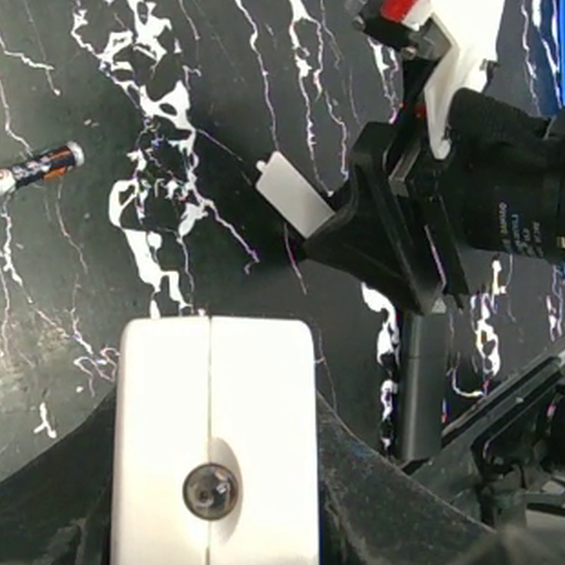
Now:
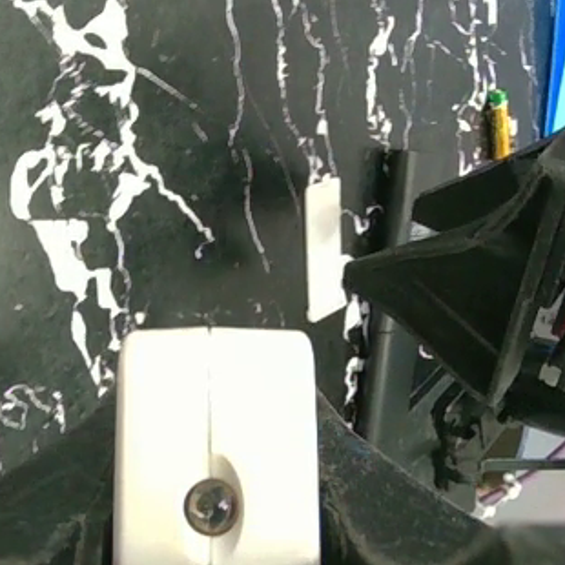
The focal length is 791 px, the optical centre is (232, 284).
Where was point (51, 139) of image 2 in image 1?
[137, 173]
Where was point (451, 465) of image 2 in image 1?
[489, 496]
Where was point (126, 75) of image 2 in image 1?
[190, 134]
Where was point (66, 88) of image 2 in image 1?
[148, 139]
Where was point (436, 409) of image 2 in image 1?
[476, 445]
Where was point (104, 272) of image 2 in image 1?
[174, 273]
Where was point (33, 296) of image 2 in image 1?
[122, 283]
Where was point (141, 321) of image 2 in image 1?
[202, 315]
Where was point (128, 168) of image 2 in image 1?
[192, 199]
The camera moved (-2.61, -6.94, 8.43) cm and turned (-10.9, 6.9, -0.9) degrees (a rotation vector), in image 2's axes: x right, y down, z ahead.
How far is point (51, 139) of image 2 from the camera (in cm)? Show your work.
Match in image 1: (137, 173)
Lens distortion: small
Without the rotation = (137, 173) rotated by (10.9, -6.9, 0.9) degrees = (34, 6)
Parallax in y = 6 - 139 = -133 px
Pixels from centre = 6 - 284 = -278 px
Depth = (focal length * move down - pixels from centre * move ahead) / parallax = (791 * (-6.94) - (-278) * 8.43) / (-133) = (-5489.54 - (-2343.54)) / (-133) = -3146 / (-133) = 23.7 cm
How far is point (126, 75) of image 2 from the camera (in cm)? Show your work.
Match in image 1: (190, 134)
Lens distortion: small
Without the rotation = (190, 134) rotated by (10.9, -6.9, 0.9) degrees = (92, -35)
Parallax in y = -35 - 75 = -110 px
Pixels from centre = -35 - 284 = -319 px
Depth = (focal length * move down - pixels from centre * move ahead) / parallax = (791 * (-6.94) - (-319) * 8.43) / (-110) = (-5489.54 - (-2689.17)) / (-110) = -2800.37 / (-110) = 25.5 cm
